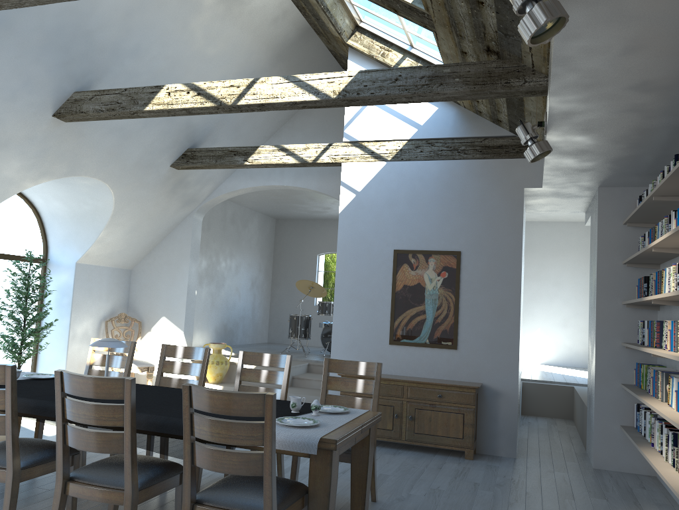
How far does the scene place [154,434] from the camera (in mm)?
3230

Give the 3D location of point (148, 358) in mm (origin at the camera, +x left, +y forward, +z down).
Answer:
(2871, 8856, 1553)

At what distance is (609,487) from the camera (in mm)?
5082

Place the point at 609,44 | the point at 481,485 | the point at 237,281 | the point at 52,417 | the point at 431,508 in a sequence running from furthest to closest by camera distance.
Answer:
the point at 237,281
the point at 481,485
the point at 431,508
the point at 52,417
the point at 609,44

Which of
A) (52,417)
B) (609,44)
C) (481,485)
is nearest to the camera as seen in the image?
(609,44)

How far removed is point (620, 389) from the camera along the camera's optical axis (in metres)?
5.71

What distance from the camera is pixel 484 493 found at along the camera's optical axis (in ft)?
15.4

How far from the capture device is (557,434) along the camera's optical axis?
24.0ft

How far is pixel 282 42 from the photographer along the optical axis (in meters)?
7.06

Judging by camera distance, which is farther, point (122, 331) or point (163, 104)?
point (122, 331)

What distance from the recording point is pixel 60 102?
567 cm

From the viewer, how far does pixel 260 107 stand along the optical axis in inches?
201

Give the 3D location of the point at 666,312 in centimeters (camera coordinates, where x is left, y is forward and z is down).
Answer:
(-296, 532, 52)

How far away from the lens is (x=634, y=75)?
3249 mm

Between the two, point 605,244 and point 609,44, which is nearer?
point 609,44

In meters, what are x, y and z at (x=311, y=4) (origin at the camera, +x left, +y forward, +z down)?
(0.30, 6.26, -2.66)

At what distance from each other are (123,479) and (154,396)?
0.98m

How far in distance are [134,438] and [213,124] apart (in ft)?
17.4

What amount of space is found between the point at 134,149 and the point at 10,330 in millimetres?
2796

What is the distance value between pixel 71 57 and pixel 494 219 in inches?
174

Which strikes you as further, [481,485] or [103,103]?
[103,103]

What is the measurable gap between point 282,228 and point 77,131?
8.09 meters

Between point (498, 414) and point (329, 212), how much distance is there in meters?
7.33
